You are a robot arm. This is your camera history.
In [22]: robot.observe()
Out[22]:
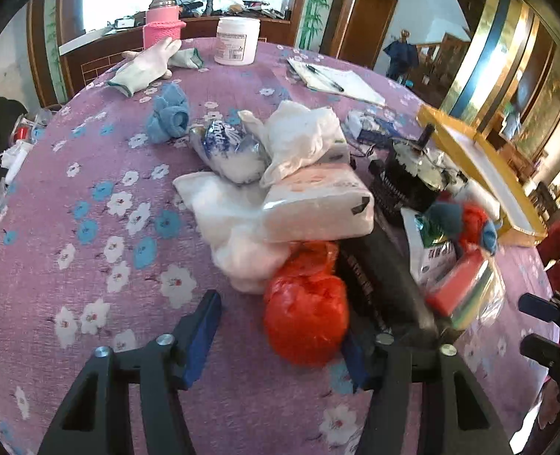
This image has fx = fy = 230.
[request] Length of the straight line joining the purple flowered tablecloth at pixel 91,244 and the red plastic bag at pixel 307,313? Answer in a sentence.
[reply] Going straight from the purple flowered tablecloth at pixel 91,244 to the red plastic bag at pixel 307,313 covers 15.3 centimeters.
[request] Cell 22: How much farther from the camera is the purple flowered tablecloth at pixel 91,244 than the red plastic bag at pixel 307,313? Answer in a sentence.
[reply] The extra depth of the purple flowered tablecloth at pixel 91,244 over the red plastic bag at pixel 307,313 is 3.9 centimeters.
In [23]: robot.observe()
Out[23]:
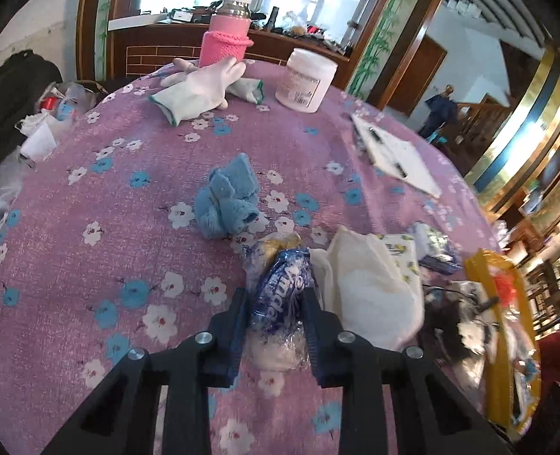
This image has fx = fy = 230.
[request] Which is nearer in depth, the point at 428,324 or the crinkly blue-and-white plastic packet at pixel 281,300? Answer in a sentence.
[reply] Between the crinkly blue-and-white plastic packet at pixel 281,300 and the point at 428,324, the nearer to the camera turns out to be the crinkly blue-and-white plastic packet at pixel 281,300.
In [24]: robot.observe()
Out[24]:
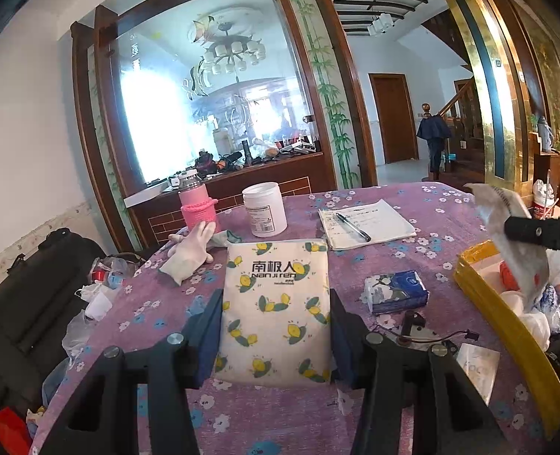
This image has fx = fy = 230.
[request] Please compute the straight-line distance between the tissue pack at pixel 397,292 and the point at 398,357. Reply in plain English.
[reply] Straight-line distance, the tissue pack at pixel 397,292 to the point at 398,357: 19.1 centimeters.
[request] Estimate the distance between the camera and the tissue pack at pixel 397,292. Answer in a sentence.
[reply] Judging by eye, the tissue pack at pixel 397,292 is 22.7 centimeters from the camera.
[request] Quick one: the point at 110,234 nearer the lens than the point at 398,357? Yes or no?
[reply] no
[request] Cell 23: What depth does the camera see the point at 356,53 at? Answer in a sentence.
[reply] The distance between the lens and the point at 356,53 is 79.6 centimeters.
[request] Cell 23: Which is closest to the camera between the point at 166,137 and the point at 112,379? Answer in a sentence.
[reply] Looking at the point at 166,137 and the point at 112,379, the camera sits closer to the point at 112,379.
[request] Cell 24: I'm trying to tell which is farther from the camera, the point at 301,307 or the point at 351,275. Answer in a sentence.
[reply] When the point at 301,307 and the point at 351,275 are compared by camera distance, the farther is the point at 351,275.
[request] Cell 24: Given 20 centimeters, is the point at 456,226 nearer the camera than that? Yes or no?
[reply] no
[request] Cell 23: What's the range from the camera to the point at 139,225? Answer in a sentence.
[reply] The depth of the point at 139,225 is 15.5 centimeters.
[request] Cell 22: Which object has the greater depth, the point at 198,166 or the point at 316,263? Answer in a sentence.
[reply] Of the point at 198,166 and the point at 316,263, the one farther from the camera is the point at 198,166.
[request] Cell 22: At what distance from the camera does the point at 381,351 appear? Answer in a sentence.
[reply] From where the picture was taken, the point at 381,351 is about 6.7 centimeters away.
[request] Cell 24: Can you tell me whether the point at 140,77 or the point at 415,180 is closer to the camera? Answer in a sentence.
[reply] Looking at the point at 140,77 and the point at 415,180, what sits nearer the lens is the point at 140,77.
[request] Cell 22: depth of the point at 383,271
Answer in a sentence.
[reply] The range from the camera to the point at 383,271 is 10.4 centimeters.
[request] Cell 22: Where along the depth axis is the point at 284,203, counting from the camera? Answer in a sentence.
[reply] From where the picture was taken, the point at 284,203 is about 10.4 centimeters away.
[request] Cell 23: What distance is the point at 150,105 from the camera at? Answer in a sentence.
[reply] The scene depth at the point at 150,105 is 24.5 centimeters.
